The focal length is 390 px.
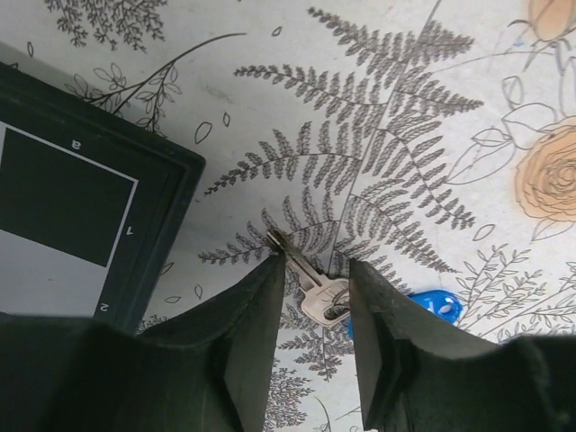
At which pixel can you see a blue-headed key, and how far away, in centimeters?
(325,301), 16.2 centimeters

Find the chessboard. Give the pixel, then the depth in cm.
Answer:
[27,207], 12.3 cm

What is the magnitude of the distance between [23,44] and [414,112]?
11.9 cm

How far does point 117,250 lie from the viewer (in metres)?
0.13

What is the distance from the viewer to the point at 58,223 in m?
0.13

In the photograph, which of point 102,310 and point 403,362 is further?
point 102,310

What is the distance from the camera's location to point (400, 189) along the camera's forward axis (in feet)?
0.45

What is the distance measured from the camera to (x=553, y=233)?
0.14 m

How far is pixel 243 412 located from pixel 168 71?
0.10 meters

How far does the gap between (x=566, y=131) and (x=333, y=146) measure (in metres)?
0.08

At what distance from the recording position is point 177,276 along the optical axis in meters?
0.16

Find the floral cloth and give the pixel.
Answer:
(494, 81)

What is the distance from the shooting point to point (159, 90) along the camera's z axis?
0.12 metres

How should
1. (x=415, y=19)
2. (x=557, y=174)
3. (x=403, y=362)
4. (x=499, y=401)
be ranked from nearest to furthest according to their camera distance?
(x=499, y=401) → (x=403, y=362) → (x=415, y=19) → (x=557, y=174)

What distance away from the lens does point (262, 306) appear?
0.11 metres

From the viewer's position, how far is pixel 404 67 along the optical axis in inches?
4.57

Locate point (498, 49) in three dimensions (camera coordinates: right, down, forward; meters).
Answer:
(0.064, -0.050, 0.112)

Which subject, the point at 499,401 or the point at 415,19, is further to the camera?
the point at 415,19

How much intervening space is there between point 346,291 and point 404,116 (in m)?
0.07

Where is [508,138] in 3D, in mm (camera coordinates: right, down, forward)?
(74, -26, 125)
